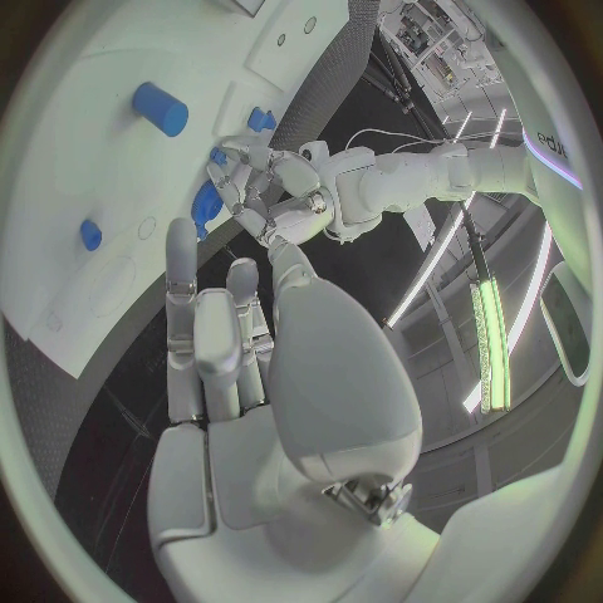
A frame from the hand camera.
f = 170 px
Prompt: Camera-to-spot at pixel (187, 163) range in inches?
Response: 5.4 inches.

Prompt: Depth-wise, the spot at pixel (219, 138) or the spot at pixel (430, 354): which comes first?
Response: The spot at pixel (219, 138).

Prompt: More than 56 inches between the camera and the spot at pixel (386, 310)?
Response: No.

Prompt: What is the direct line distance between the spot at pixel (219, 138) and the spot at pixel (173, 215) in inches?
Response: 3.7 inches.

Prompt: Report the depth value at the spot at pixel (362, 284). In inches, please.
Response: 40.3 inches.

